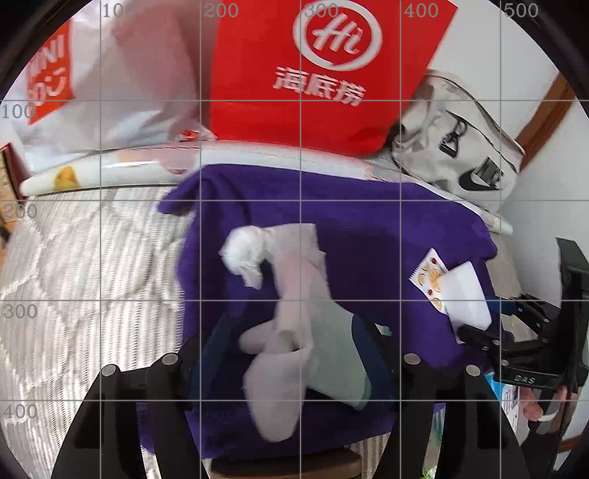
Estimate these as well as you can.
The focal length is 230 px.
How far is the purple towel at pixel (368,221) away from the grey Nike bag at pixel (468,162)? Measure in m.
approximately 0.216 m
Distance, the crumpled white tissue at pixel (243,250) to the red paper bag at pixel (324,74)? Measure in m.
approximately 0.194 m
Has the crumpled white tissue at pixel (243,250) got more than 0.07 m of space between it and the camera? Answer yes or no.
yes
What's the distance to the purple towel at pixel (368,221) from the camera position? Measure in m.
approximately 0.219 m
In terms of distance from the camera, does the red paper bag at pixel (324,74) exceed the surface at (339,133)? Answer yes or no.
no
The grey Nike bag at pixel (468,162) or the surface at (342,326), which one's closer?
the surface at (342,326)
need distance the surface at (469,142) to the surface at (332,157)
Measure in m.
approximately 0.231 m
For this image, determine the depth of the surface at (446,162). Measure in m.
approximately 0.247 m
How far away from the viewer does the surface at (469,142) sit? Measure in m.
approximately 0.222 m
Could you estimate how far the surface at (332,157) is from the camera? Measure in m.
approximately 0.214 m
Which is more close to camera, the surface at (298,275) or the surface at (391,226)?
the surface at (298,275)
